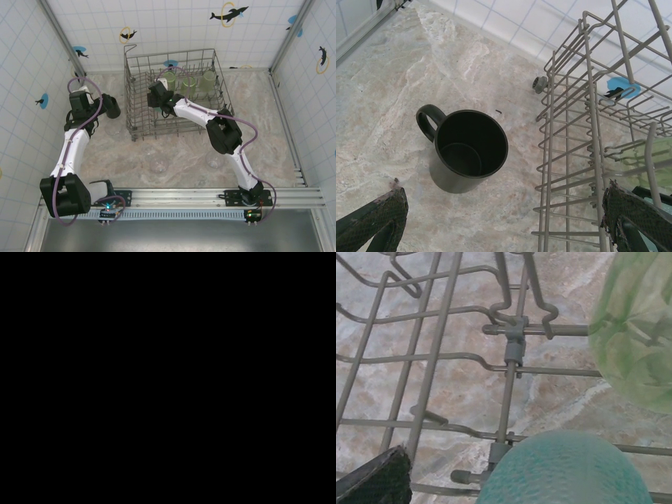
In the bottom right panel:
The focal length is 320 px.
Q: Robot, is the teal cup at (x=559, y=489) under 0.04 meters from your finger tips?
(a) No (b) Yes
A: (b) Yes
